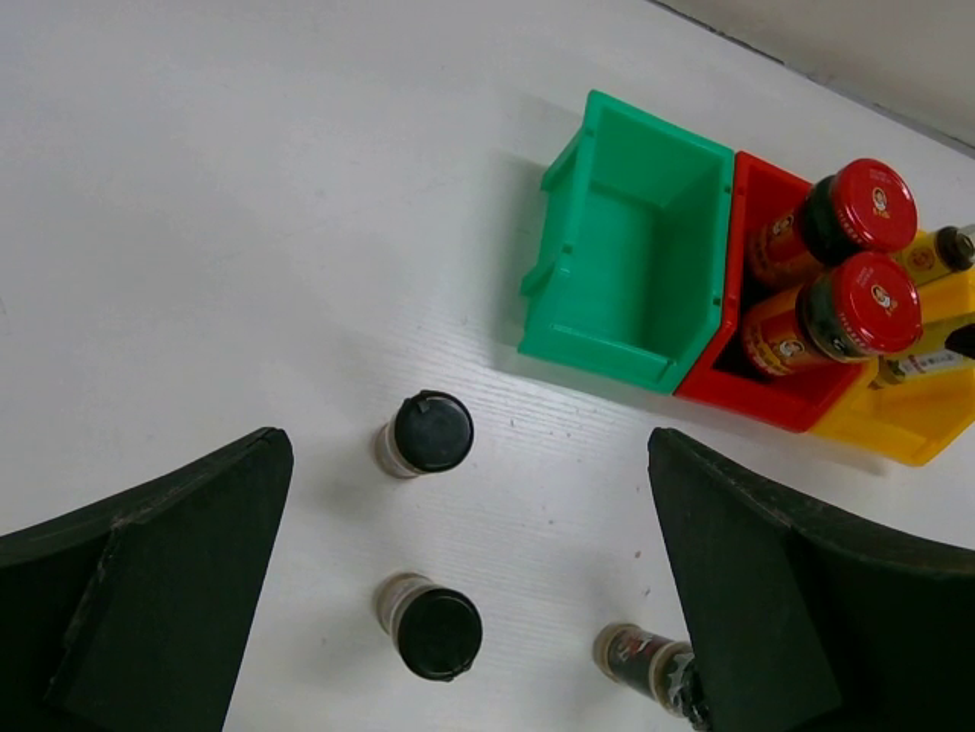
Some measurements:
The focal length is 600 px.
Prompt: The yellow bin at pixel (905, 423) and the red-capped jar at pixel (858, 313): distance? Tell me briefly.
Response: Around 21.1 cm.

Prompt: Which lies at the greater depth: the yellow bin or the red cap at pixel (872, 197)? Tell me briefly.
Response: the yellow bin

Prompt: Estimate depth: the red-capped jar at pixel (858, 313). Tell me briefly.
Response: Roughly 35.2 cm from the viewpoint.

